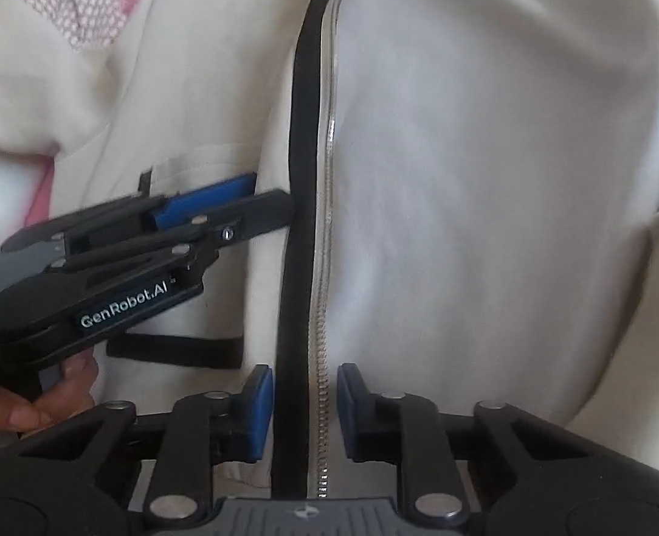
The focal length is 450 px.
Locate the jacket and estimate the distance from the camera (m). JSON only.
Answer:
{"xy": [493, 124], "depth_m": 0.174}

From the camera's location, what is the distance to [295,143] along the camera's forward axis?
0.211m

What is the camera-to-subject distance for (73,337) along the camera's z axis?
0.464ft

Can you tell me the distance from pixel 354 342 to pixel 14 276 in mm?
146

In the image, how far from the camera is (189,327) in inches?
8.80

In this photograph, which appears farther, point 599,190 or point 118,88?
point 118,88

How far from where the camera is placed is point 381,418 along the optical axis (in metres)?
0.094

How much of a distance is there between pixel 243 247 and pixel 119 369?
10.1cm

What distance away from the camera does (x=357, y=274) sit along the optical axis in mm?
180

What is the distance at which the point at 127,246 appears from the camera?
0.169 metres

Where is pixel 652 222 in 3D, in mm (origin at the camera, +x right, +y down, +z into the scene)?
(107, -15, 122)

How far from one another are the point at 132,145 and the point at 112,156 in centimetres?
1.7

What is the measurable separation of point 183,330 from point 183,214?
59mm

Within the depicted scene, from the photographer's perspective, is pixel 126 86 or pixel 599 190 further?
pixel 126 86

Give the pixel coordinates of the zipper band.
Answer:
(311, 154)

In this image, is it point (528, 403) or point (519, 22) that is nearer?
point (528, 403)

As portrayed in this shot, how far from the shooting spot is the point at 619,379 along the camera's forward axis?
0.115 m

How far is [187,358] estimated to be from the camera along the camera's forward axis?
217 millimetres

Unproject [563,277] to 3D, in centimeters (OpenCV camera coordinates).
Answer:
(7.8, 0.3, 13.7)
